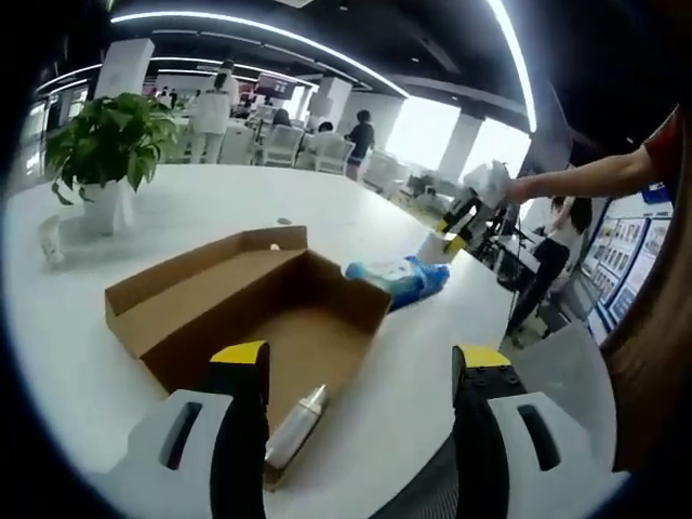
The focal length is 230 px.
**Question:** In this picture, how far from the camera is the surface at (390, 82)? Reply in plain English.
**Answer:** Estimated at 4.70m.

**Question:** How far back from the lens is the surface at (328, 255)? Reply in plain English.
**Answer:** That's 0.53m.

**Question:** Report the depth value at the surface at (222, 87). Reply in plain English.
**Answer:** Looks like 1.77m.

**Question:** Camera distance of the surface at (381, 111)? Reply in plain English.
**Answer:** About 5.63m.

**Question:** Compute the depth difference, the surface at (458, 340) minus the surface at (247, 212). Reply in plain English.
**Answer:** Just about -0.16m.

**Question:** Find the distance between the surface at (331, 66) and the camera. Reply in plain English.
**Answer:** About 4.53m.

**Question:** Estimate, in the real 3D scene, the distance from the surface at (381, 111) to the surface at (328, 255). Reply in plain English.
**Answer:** ~6.49m

